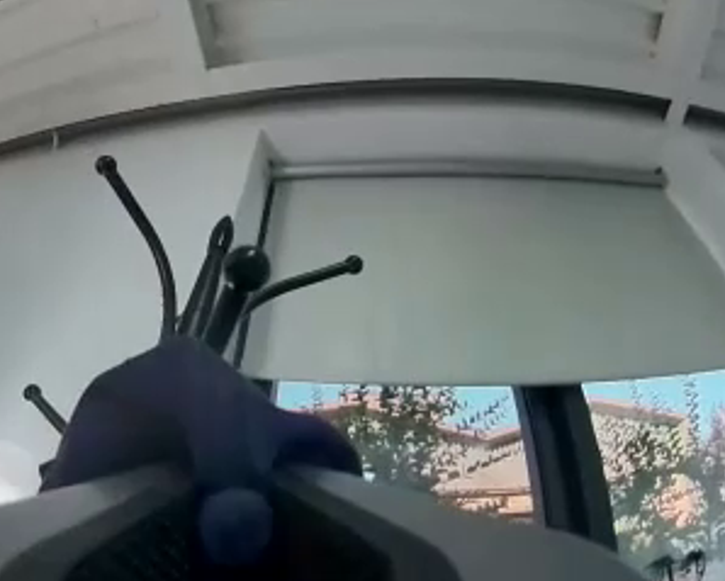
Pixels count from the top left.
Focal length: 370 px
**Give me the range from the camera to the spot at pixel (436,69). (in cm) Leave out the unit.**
117.7

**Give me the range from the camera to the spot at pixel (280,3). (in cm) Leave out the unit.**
106.7

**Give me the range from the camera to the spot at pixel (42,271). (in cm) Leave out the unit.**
67.8

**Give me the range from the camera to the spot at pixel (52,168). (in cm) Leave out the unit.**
101.3

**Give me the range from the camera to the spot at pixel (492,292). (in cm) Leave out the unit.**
94.8

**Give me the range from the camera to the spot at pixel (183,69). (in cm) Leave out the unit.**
104.1

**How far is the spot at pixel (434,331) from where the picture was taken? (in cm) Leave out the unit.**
86.3

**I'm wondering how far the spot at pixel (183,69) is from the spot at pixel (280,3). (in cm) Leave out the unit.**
41.6

